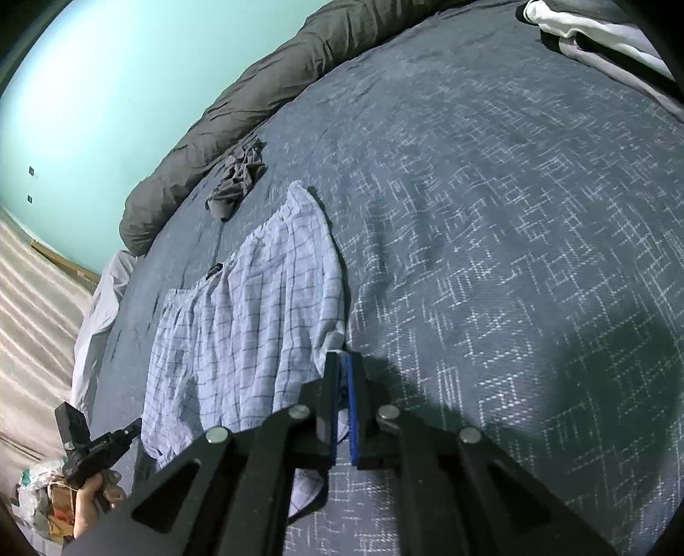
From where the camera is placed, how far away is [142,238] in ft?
2.98

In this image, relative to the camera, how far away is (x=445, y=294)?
0.404 feet

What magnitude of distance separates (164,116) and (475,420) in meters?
1.38

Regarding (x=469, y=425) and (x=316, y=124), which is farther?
(x=316, y=124)

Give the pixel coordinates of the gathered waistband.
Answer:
(214, 274)

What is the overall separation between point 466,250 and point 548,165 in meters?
0.08

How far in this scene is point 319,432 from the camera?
74 millimetres

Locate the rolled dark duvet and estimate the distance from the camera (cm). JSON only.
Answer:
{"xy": [240, 107], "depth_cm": 64.5}

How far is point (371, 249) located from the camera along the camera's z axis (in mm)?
168

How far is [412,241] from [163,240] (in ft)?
3.02

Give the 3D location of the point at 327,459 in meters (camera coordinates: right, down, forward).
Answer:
(-0.004, 0.049, 0.066)

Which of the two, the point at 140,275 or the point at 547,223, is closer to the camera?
the point at 547,223

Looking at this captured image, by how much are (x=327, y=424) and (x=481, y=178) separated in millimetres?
156

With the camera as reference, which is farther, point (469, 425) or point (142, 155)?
point (142, 155)

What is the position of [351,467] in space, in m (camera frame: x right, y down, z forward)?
(0.005, 0.083, 0.107)

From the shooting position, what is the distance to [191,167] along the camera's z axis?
75.0cm

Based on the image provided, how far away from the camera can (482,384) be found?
9.1 cm

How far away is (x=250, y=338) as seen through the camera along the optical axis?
18.4cm

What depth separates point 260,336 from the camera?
184 mm

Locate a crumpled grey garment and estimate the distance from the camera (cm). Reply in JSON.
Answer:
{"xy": [240, 180], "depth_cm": 40.7}
